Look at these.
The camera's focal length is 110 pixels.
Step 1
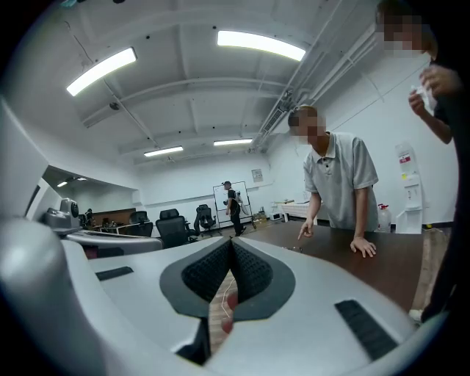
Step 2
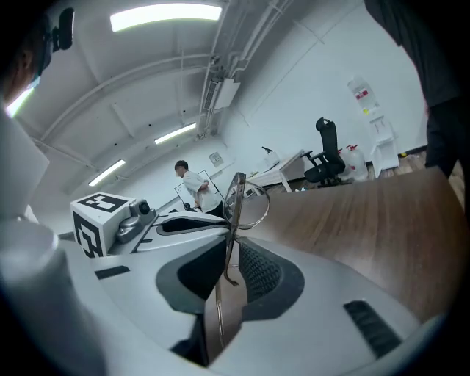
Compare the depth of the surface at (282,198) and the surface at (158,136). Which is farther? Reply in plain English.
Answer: Given the surface at (282,198) and the surface at (158,136), the farther one from the lens is the surface at (158,136).
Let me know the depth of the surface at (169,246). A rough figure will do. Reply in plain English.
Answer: From the viewpoint of this photo, the surface at (169,246) is 0.1 meters away.
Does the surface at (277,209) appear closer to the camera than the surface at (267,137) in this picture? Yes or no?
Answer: Yes
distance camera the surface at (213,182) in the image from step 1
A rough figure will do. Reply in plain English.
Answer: From the lens, the surface at (213,182) in the image from step 1 is about 4.3 meters away.
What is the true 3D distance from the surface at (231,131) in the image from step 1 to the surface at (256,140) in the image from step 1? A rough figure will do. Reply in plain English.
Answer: The Euclidean distance from the surface at (231,131) in the image from step 1 to the surface at (256,140) in the image from step 1 measures 1.1 meters.
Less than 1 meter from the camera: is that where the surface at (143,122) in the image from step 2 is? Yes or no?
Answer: No
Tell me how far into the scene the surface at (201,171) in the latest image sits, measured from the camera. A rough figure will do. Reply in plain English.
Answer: The distance between the camera and the surface at (201,171) in the latest image comes out to 3.6 meters.
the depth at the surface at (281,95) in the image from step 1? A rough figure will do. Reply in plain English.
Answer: The distance from the camera to the surface at (281,95) in the image from step 1 is 1.7 meters.
